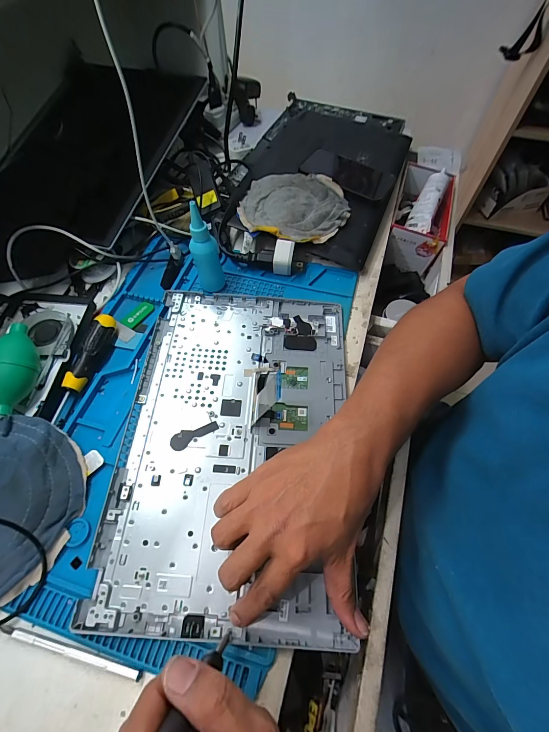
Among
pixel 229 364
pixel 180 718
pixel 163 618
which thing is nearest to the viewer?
pixel 180 718

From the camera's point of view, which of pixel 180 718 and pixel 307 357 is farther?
pixel 307 357

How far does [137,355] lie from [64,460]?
0.14m

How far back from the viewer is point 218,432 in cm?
35.4

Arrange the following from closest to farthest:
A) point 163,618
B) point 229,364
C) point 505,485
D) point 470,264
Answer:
point 505,485, point 163,618, point 229,364, point 470,264

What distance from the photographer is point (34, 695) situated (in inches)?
10.21

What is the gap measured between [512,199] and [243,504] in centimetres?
126.0

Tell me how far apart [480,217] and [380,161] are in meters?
0.71

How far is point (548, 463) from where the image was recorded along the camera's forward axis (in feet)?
0.71

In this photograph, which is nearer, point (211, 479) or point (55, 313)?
point (211, 479)

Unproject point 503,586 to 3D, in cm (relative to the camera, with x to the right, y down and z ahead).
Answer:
(15.7, 15.1, 22.4)

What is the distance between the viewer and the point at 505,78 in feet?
3.08

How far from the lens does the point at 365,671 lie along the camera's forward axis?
280mm

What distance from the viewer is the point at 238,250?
0.51m

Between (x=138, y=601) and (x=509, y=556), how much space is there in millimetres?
294

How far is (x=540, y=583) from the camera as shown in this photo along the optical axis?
0.20 meters

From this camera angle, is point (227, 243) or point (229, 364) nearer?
point (229, 364)

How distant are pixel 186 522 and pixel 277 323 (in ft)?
0.83

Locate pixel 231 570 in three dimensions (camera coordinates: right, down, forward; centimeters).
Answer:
(-3.2, 15.3, 24.4)

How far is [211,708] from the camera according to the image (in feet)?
0.58

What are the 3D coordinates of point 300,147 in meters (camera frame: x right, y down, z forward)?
(0.047, -0.400, 0.597)

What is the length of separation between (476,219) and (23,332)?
4.152 feet

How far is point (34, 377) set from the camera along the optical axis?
0.36m
